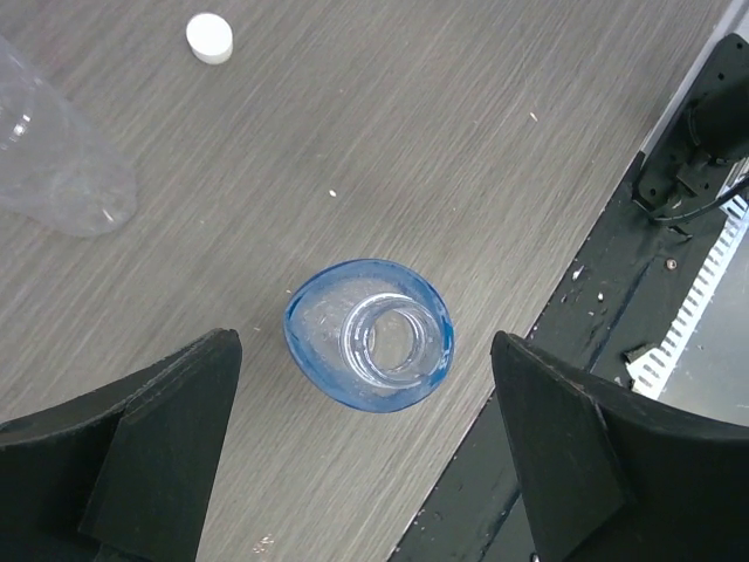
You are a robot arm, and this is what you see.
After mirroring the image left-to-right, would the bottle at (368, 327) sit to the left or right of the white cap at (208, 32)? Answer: Left.
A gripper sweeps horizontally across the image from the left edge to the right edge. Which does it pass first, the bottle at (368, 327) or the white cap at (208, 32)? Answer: The white cap.
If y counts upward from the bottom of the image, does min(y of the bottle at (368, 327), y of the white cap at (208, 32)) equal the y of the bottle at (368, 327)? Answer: Yes.
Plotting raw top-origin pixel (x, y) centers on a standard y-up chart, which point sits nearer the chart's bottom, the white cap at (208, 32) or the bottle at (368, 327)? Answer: The white cap.
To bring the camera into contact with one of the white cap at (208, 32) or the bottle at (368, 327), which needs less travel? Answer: The bottle.
